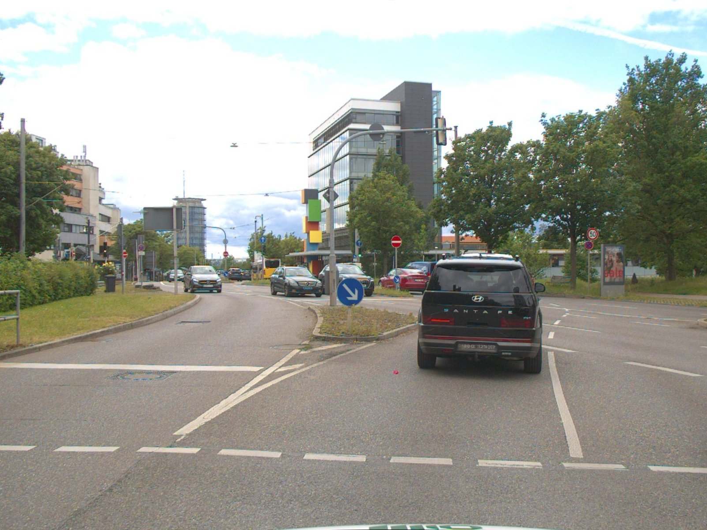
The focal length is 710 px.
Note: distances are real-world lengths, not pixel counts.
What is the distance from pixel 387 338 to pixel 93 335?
6281 millimetres

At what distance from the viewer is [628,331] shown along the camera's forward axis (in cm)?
1839

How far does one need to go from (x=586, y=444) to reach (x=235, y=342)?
32.7 ft

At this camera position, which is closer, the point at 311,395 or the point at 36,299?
the point at 311,395

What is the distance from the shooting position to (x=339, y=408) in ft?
26.8

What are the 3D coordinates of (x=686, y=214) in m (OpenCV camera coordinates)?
(18.84, -2.72, 39.50)

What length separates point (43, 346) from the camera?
13801 millimetres

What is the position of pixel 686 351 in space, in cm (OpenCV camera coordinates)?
(675, 168, 1415)

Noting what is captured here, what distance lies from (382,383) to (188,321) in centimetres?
1152

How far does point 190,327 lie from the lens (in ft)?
63.6

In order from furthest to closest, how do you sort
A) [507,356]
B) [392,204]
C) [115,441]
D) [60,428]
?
1. [392,204]
2. [507,356]
3. [60,428]
4. [115,441]

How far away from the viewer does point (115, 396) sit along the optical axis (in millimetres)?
8942

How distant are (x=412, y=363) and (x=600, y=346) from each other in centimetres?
509

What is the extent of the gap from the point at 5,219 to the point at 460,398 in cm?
4508

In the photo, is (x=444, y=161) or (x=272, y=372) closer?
(x=272, y=372)

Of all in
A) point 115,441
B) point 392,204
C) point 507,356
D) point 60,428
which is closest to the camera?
point 115,441

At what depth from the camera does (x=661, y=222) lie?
39.7m

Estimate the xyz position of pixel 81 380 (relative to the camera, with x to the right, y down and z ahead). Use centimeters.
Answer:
(-383, 155, 1029)

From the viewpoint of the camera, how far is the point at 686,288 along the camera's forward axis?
1533 inches

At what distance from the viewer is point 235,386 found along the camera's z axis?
381 inches

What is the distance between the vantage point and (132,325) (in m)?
17.5

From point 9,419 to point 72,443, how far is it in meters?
1.45

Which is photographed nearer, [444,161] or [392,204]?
[444,161]
